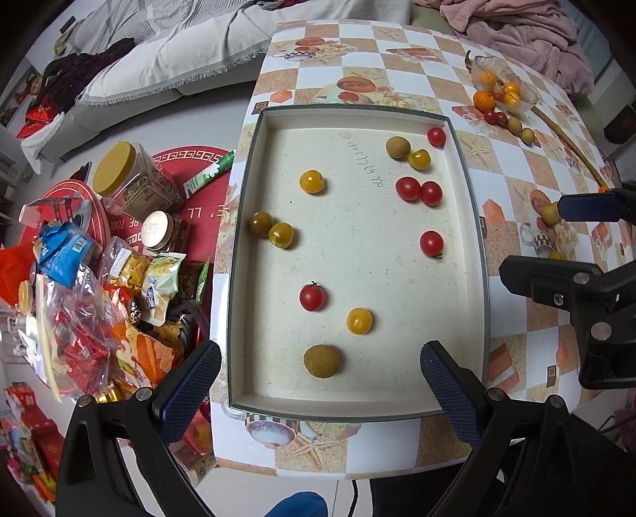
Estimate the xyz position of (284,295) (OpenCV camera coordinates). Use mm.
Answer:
(-31, 21, 210)

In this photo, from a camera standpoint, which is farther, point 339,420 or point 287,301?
point 287,301

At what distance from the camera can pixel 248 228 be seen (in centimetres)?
21.1

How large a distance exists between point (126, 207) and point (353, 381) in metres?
0.462

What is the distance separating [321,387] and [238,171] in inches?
9.21

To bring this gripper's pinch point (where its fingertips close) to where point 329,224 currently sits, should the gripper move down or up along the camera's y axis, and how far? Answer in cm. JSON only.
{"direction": "up", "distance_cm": 7.8}

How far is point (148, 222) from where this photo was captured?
14.69 inches

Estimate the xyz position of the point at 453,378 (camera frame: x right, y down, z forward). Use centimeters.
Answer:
(4.9, 3.9, 7.5)

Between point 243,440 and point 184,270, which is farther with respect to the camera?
point 184,270

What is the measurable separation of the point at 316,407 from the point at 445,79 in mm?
475

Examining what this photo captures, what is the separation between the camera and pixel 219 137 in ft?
3.043

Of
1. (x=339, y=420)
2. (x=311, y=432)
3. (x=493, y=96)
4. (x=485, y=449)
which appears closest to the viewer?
(x=485, y=449)

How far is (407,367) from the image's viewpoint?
0.192 metres

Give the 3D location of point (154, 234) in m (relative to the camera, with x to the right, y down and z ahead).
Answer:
(-0.301, -0.068, 0.368)

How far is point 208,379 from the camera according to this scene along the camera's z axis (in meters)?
0.088

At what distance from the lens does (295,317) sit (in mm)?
206

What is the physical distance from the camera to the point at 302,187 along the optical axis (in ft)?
0.713

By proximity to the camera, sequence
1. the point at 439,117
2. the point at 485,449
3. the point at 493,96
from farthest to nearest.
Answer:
the point at 493,96 > the point at 439,117 > the point at 485,449

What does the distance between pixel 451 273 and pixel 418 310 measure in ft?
0.161

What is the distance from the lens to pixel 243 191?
0.654 feet

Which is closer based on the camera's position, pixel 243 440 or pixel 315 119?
pixel 243 440

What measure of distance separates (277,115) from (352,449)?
1.132 feet

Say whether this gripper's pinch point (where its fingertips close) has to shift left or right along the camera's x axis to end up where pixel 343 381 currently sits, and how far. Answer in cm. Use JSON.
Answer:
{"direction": "right", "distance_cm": 2.0}

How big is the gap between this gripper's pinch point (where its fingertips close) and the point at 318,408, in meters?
0.089

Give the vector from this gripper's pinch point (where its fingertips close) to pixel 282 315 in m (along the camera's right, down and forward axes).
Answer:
(-0.032, 0.003, 0.076)

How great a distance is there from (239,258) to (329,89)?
0.256 meters

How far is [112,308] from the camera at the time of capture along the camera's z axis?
30.3cm
